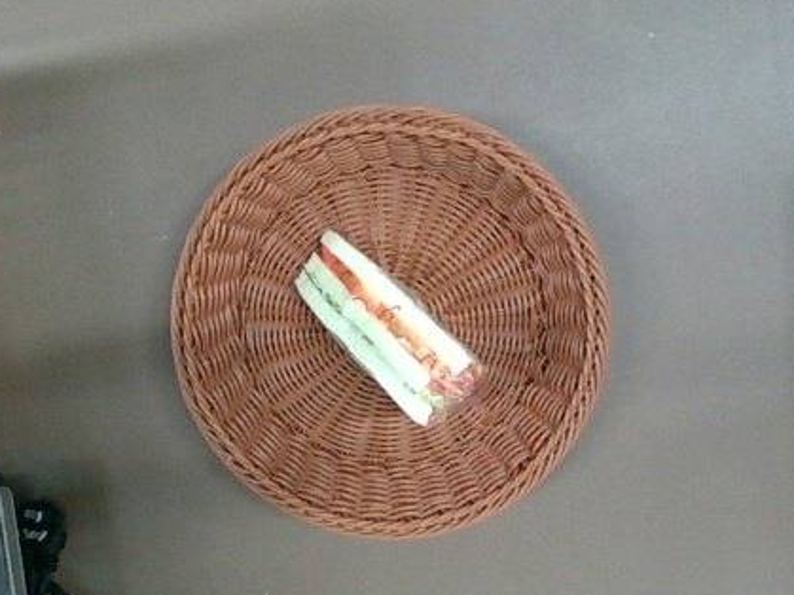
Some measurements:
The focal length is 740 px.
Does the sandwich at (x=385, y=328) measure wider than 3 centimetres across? Yes.
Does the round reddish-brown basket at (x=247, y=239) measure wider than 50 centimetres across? No.
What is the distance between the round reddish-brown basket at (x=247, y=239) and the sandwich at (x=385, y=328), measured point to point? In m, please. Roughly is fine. 0.13 metres.
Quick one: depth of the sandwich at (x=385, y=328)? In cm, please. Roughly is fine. 45 centimetres.
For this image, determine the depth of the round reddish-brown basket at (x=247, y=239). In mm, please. 510 millimetres.
